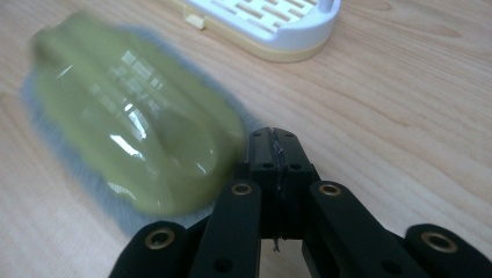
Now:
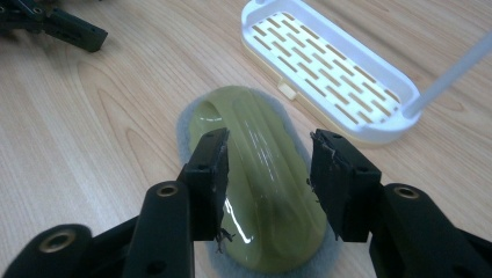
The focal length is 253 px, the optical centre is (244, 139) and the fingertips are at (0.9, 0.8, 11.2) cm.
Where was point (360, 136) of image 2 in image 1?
[278, 45]
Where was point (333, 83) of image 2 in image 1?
[244, 1]
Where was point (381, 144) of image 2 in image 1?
[306, 52]
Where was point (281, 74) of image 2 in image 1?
[184, 2]
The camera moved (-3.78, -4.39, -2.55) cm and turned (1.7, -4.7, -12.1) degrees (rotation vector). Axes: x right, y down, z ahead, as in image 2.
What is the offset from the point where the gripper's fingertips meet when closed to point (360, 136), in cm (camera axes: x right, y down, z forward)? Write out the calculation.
Same point in image 1: (278, 45)
Lens distortion: small
Without the rotation = (278, 45) rotated by (-1.7, 4.7, 12.1) degrees = (317, 63)
Shift in y = 63 − 136 = -73 px
Pixels from centre = 63 − 139 = -76 px
Depth = (focal length × move down − pixels from centre × move ahead) ÷ shift = (253 × (-4.39) − (-76) × (-2.55)) ÷ (-73) = (-1110.67 − 193.8) ÷ (-73) = -1304.47 ÷ (-73) = 17.9 cm
Right of the camera = (x − centre x) × depth ÷ focal length = (360 − 244) × 17.9 ÷ 253 = 8.2 cm
Down from the camera = (y − centre y) × depth ÷ focal length = (136 − 139) × 17.9 ÷ 253 = -0.2 cm
From the fingertips = (right, down, depth) − fingertips = (8.2, -0.2, 17.9) − (0.9, 0.8, 11.2) = (7.3, -1.0, 6.7) cm
Would closing now pinch that exact spot? no
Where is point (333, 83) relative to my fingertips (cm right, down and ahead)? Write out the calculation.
Same point in image 1: (244, 1)
Lens distortion: small
Without the rotation = (244, 1) rotated by (-1.7, 4.7, 12.1) degrees = (292, 15)
Shift in y = 15 − 83 = -68 px
Pixels from centre = 15 − 139 = -124 px
Depth = (focal length × move down − pixels from centre × move ahead) ÷ shift = (253 × (-4.39) − (-124) × (-2.55)) ÷ (-68) = (-1110.67 − 316.2) ÷ (-68) = -1426.87 ÷ (-68) = 21.0 cm
Right of the camera = (x − centre x) × depth ÷ focal length = (333 − 244) × 21.0 ÷ 253 = 7.4 cm
Down from the camera = (y − centre y) × depth ÷ focal length = (83 − 139) × 21.0 ÷ 253 = -4.6 cm
From the fingertips = (right, down, depth) − fingertips = (7.4, -4.6, 21.0) − (0.9, 0.8, 11.2) = (6.5, -5.4, 9.8) cm
Would closing now pinch that exact spot? no
